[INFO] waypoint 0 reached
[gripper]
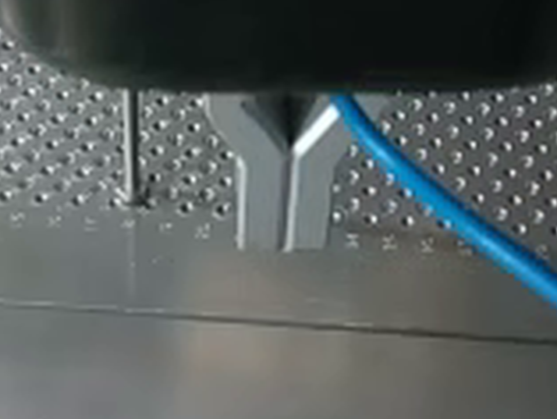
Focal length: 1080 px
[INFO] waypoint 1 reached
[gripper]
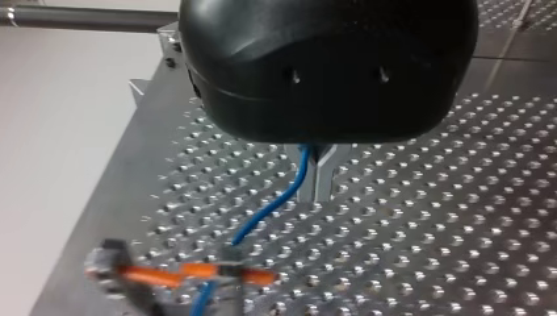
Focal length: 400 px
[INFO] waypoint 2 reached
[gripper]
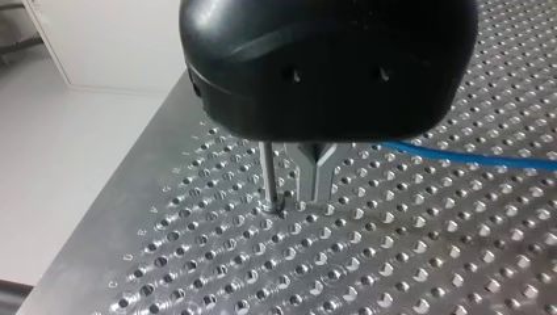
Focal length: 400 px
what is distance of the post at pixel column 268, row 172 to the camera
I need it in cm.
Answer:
26.2 centimetres.
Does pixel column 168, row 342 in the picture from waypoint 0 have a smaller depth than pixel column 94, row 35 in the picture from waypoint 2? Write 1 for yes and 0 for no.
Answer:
1
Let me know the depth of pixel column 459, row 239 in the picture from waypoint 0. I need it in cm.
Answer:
58.8 centimetres.
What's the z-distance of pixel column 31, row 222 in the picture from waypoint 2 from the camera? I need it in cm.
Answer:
117.6 centimetres.
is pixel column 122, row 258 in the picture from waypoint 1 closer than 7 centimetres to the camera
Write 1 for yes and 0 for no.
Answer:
0
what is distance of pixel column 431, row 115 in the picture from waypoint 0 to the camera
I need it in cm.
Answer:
64.5 centimetres.
